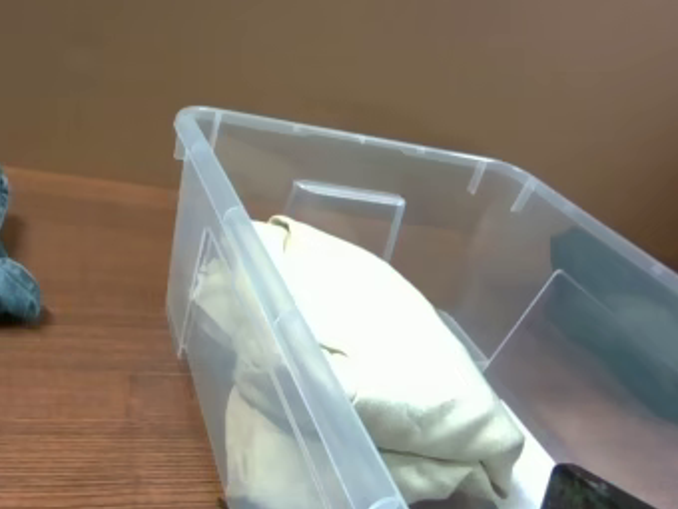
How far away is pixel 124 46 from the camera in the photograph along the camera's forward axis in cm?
52.0

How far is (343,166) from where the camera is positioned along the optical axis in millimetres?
461

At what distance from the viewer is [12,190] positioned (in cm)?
49.6

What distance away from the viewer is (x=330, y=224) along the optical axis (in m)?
0.470

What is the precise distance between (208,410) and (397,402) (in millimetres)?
101

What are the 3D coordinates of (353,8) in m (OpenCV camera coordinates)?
(0.011, -0.211, 0.571)

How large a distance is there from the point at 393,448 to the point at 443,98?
423 millimetres

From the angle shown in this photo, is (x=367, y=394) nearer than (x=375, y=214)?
Yes

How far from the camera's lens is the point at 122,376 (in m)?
0.357

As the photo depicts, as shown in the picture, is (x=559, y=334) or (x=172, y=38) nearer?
(x=559, y=334)

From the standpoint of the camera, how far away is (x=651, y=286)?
41.4 centimetres

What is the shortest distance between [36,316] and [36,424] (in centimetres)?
9.0

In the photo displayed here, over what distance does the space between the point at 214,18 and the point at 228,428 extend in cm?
37.0

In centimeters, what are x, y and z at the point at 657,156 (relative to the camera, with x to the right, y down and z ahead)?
(34.4, -10.7, 77.6)

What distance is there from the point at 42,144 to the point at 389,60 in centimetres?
32.1

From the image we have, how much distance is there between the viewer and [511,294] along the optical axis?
514 mm

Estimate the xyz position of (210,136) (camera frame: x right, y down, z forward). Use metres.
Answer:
(-0.083, -0.075, 0.408)

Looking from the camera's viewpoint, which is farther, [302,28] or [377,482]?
[302,28]

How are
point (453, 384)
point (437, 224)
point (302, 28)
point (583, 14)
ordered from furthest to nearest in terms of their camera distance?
1. point (583, 14)
2. point (302, 28)
3. point (437, 224)
4. point (453, 384)

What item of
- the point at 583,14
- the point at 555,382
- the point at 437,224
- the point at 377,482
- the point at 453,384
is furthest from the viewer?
the point at 583,14

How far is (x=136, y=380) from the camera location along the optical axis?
358mm

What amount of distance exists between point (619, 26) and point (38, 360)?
60.7 centimetres

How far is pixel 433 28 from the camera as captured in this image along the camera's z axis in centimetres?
60.6
